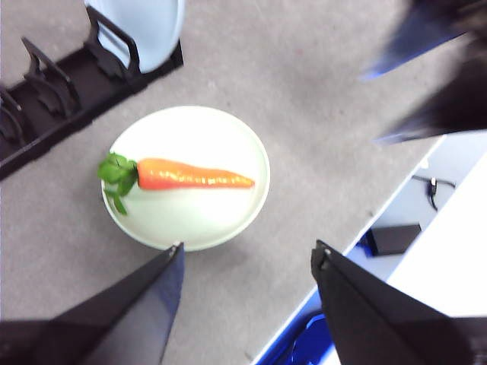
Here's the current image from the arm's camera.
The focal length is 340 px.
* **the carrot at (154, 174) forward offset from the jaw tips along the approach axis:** 0.27 m
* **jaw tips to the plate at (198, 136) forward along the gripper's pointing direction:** 0.35 m
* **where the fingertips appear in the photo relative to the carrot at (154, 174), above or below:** below
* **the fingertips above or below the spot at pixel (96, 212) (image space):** below
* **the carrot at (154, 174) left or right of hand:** left
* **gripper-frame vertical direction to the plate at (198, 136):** down
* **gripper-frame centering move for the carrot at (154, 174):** left: 0.11 m, down: 0.06 m
